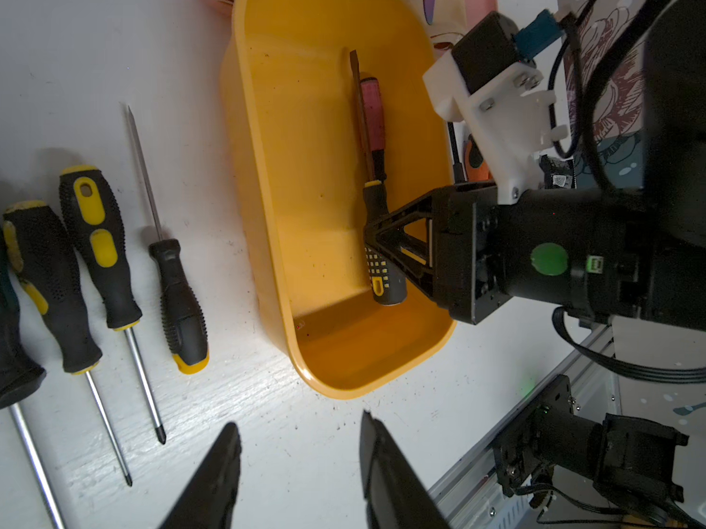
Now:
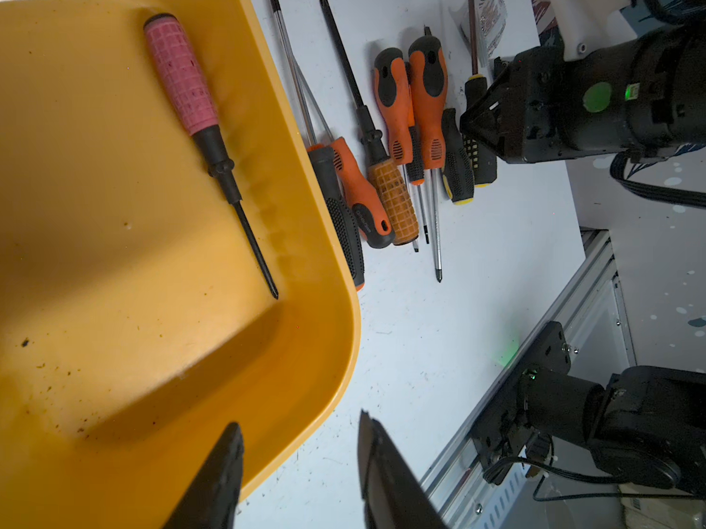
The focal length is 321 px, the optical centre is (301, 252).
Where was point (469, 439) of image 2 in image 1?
[490, 448]
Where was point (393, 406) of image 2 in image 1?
[439, 396]
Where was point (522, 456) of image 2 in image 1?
[527, 484]
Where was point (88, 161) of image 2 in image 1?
[310, 153]
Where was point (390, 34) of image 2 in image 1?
hidden
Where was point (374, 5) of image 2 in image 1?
hidden
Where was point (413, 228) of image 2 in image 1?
hidden
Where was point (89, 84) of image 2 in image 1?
[320, 108]
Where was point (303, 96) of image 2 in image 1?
hidden
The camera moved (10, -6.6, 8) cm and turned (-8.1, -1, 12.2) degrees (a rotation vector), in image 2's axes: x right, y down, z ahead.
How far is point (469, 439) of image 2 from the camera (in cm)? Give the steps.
Same point in image 1: (490, 448)
Lens distortion: small, but non-square pixels can throw off triangulation
Estimated depth: about 32.5 cm
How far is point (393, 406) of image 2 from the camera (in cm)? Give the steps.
Same point in image 1: (439, 396)
Lens distortion: small, but non-square pixels can throw off triangulation
Estimated depth: about 27.5 cm
